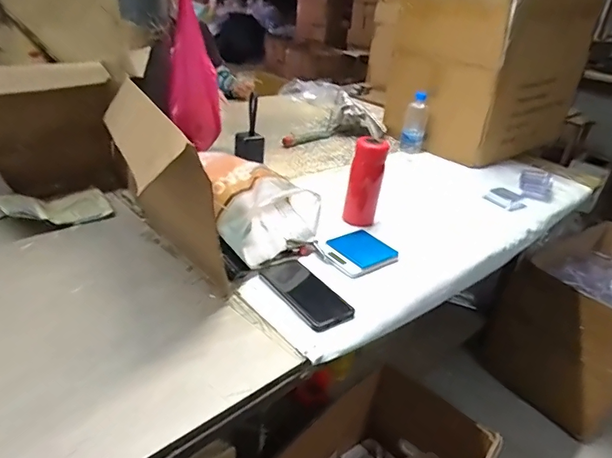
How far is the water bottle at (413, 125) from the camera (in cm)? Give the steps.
Endpoints: (422, 90), (408, 153)
Physical size ≈ 20.0 cm
Size in the image = √((422 − 408)² + (153 − 90)²) = 65 px
Focal length ≈ 430 px
Distance from the camera = focal length × physical size ÷ size in the image = 430 × 20.0 ÷ 65 = 132.3 cm
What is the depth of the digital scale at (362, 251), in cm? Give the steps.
Endpoints: (316, 245), (398, 259)
Physical size ≈ 15.5 cm
Size in the image = √((398 − 316)² + (259 − 245)²) = 83 px
Distance from the camera = focal length × physical size ÷ size in the image = 430 × 15.5 ÷ 83 = 80.3 cm
